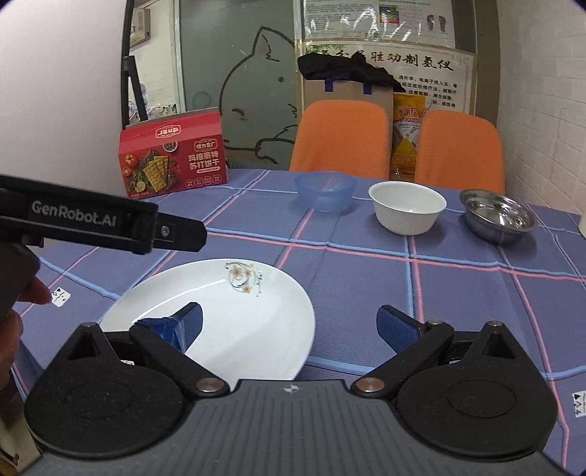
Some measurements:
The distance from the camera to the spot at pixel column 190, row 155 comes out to 51.0 centimetres.
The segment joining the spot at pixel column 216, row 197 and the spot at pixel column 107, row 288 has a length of 27.5 centimetres.
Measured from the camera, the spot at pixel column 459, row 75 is 99.5 centimetres away.
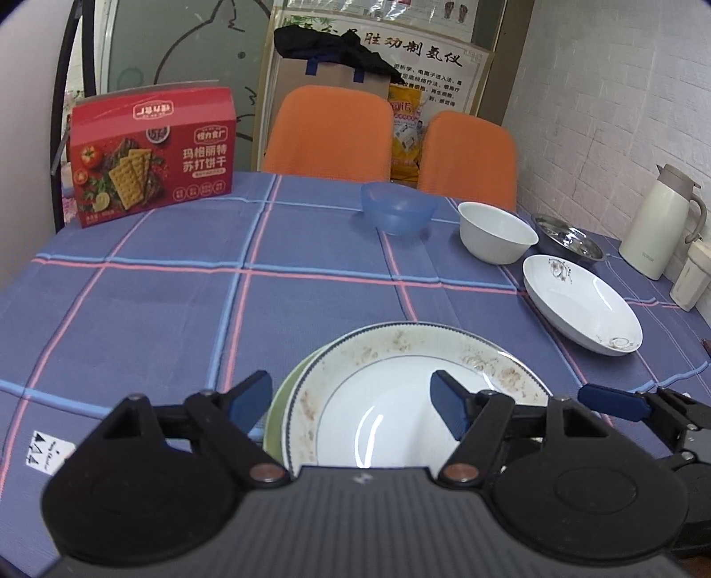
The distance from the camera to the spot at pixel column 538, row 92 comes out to 102.5 centimetres.
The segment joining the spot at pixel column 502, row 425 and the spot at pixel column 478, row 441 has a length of 1.0 centimetres.
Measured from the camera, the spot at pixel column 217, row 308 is 24.6 centimetres away.
